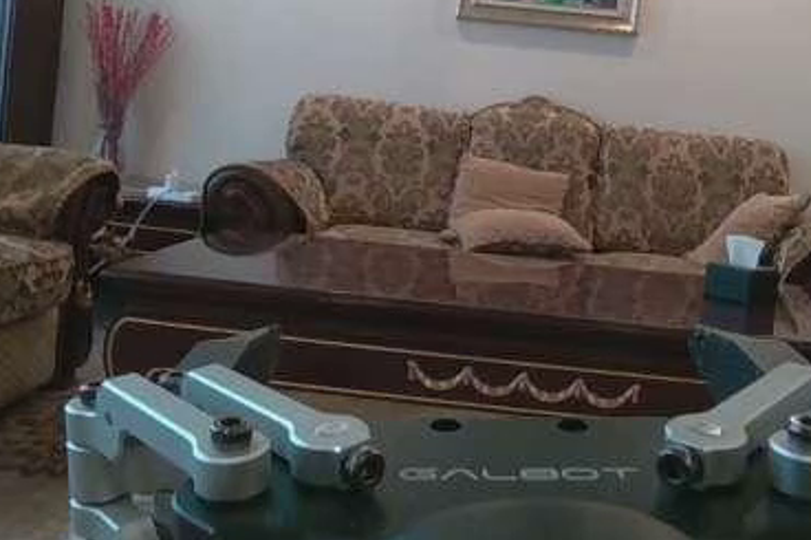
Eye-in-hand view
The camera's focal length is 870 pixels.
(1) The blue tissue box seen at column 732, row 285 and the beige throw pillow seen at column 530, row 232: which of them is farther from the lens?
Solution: the beige throw pillow
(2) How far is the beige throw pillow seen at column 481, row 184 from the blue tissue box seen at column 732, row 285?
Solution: 152.9 cm
